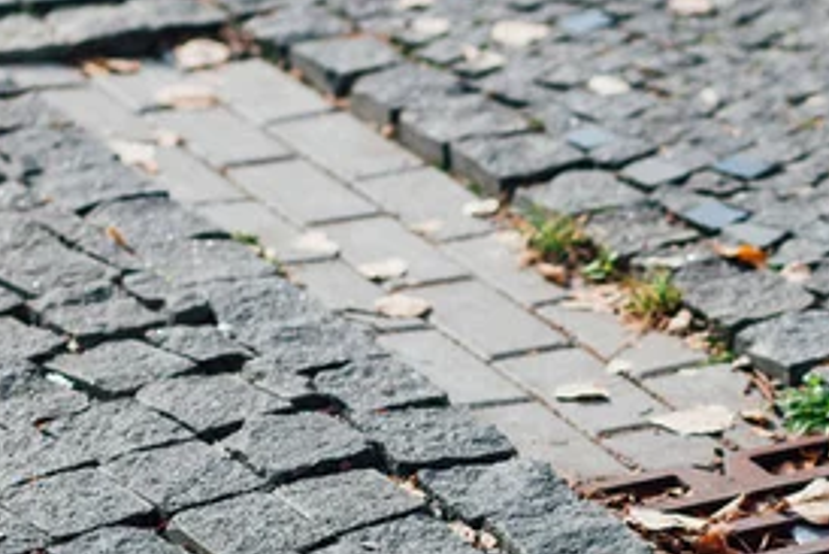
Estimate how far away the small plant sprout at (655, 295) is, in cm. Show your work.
Edges: (637, 276), (671, 319)
Real span ≈ 14.5 cm
Apparent span = √((671 − 637)² + (319 − 276)²) = 55 px
Focal length ≈ 2350 px
Depth = focal length × real span ÷ apparent span = 2350 × 14.5 ÷ 55 = 619.5 cm
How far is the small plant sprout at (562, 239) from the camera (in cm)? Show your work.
Edges: (526, 240), (589, 240)
Real span ≈ 17.6 cm
Apparent span = 589 − 526 = 63 px
Depth = focal length × real span ÷ apparent span = 2350 × 17.6 ÷ 63 = 656.5 cm
